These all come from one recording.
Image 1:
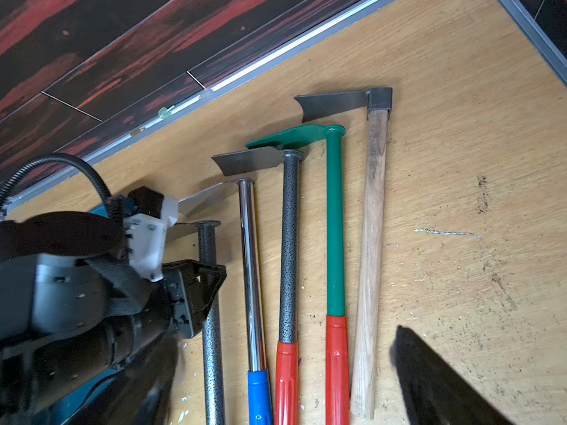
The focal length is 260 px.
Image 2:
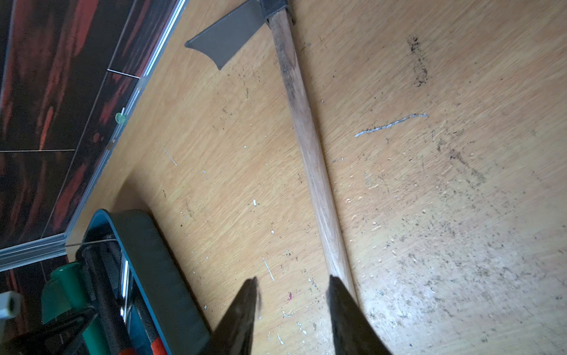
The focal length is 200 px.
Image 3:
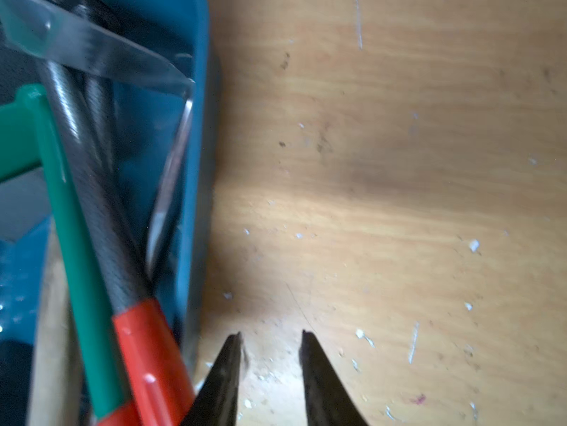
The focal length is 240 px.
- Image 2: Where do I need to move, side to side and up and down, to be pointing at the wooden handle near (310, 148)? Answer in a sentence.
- Jog 24 millimetres right and 18 millimetres up.
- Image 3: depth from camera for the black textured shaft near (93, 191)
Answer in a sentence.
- I'd estimate 136 millimetres.
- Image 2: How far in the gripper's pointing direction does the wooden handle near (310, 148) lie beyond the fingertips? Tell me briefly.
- Looks like 139 millimetres.
